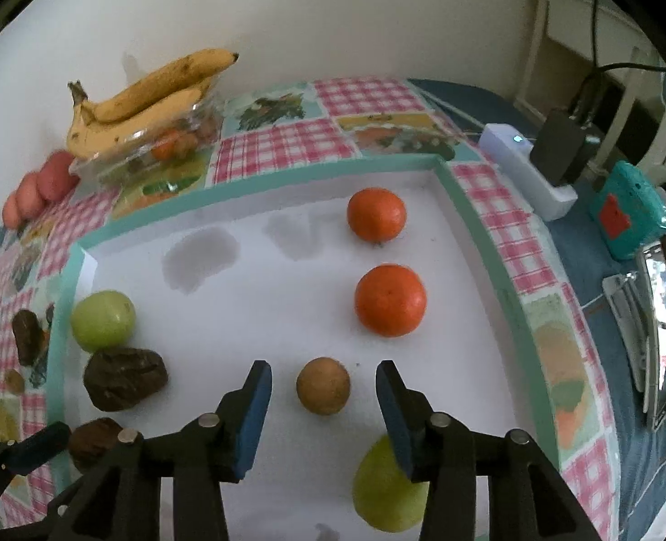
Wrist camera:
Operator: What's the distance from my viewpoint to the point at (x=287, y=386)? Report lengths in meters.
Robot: 0.130 meters
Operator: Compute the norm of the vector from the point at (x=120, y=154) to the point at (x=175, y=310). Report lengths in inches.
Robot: 7.4 inches
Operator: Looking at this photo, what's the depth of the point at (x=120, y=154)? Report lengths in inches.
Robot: 7.8 inches
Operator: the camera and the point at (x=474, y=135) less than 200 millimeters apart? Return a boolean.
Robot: false
